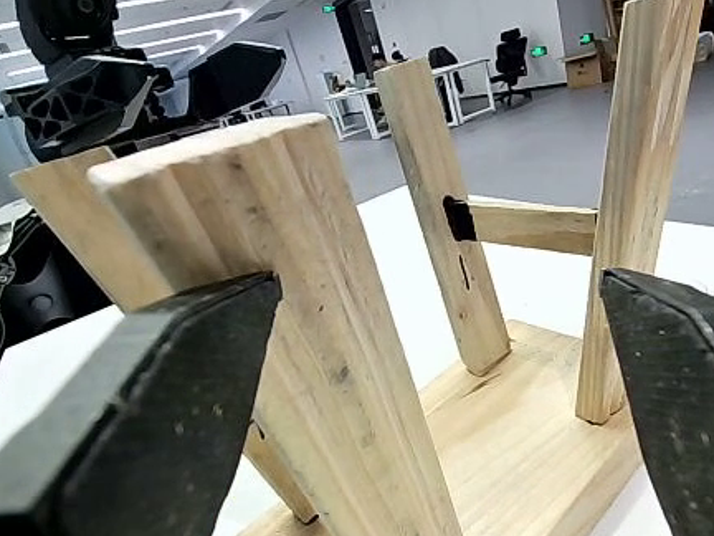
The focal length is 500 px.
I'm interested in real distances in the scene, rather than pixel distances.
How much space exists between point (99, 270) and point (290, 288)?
0.389ft

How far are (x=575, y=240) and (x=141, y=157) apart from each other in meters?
0.205

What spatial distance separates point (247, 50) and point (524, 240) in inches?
6.84

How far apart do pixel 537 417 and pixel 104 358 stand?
0.261 meters

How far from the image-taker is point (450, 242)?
0.950 feet

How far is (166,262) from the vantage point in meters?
0.100

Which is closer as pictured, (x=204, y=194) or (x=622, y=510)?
(x=204, y=194)

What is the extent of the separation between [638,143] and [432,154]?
4.45 inches

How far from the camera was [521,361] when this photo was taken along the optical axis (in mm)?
326

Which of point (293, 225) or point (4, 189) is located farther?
point (4, 189)

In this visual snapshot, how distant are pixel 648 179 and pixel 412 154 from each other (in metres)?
0.119

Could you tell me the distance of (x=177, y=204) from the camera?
9.7 cm

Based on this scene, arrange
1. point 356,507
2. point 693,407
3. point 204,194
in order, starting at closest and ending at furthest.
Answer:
point 693,407
point 204,194
point 356,507

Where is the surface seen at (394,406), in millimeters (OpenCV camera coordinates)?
(11, 41, 149)

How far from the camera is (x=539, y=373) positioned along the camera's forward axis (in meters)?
0.311

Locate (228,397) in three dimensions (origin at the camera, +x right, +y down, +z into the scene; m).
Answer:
(-0.020, 0.020, 0.083)

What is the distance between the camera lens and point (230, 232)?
0.102 metres

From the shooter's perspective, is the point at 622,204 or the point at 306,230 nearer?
the point at 306,230

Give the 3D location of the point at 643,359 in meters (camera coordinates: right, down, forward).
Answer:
(0.047, 0.015, 0.078)

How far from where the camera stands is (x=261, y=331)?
9.4 cm

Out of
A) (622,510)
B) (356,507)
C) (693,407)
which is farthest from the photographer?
(622,510)

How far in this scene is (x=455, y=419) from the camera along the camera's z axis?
11.96 inches

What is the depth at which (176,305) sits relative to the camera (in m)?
0.079
